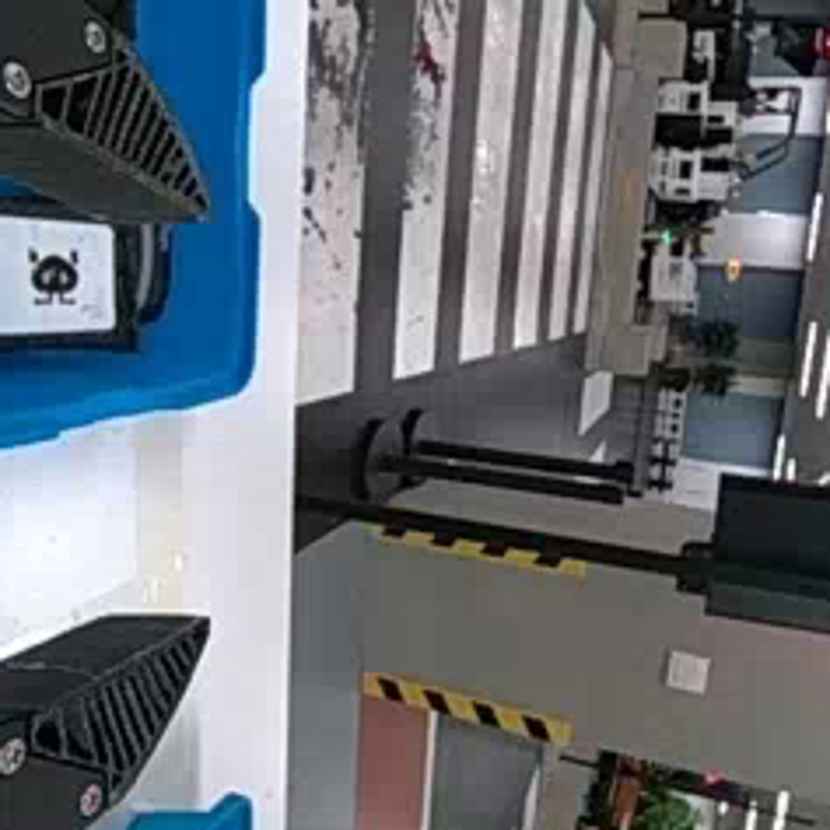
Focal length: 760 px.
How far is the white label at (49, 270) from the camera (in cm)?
38.0
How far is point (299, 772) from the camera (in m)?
2.490
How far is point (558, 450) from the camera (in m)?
6.136
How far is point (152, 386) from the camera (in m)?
0.428
